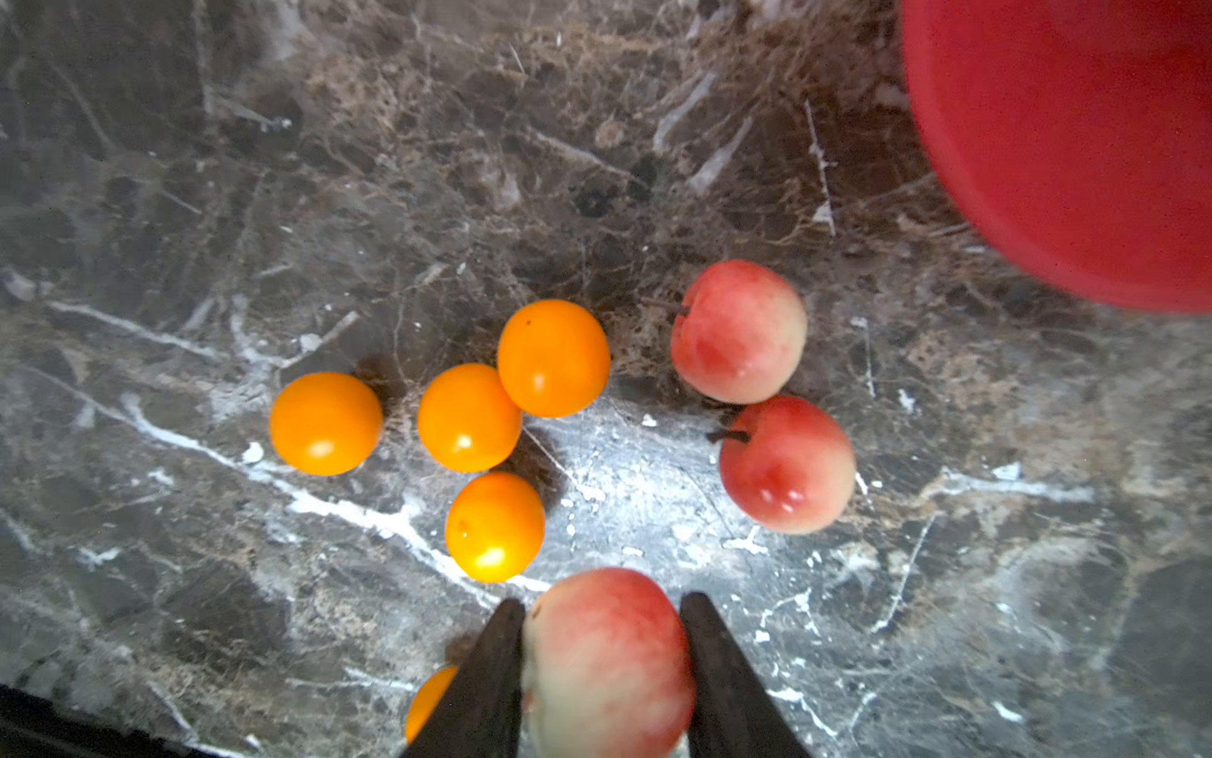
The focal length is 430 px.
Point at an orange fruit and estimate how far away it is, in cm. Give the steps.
Location: (553, 351)
Endpoints: (538, 302), (569, 414)
Size in pixels = √((569 − 538)² + (414 − 302)²) = 116 px
Real size ≈ 3.1 cm
Depth = focal length × real size / size in pixels = 430 × 3.1 / 116 = 11.5 cm
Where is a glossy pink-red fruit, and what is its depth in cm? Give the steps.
Location: (608, 683)
Endpoints: (524, 662), (690, 662)
Size in pixels = 690 − 524 = 166 px
Real size ≈ 3.0 cm
Depth = focal length × real size / size in pixels = 430 × 3.0 / 166 = 7.8 cm
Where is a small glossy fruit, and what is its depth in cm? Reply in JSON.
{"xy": [326, 417], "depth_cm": 13.8}
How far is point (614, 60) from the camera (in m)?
0.123
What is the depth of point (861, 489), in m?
0.139
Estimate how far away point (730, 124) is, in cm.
12.1
